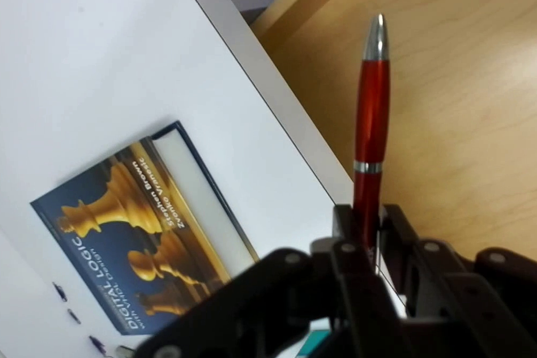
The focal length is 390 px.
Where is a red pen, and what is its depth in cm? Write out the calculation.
Pixel: (373, 88)
Opposite edges: (355, 137), (385, 139)
Span in the image = √((385 - 355)² + (139 - 137)²) = 30 px
True span ≈ 1.1 cm
Depth = focal length · true span / span in the image = 390 · 1.1 / 30 = 14.3 cm
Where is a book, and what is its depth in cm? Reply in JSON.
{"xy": [138, 217], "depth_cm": 35.7}
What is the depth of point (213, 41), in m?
0.28
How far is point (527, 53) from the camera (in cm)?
32.4
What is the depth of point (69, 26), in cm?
34.6
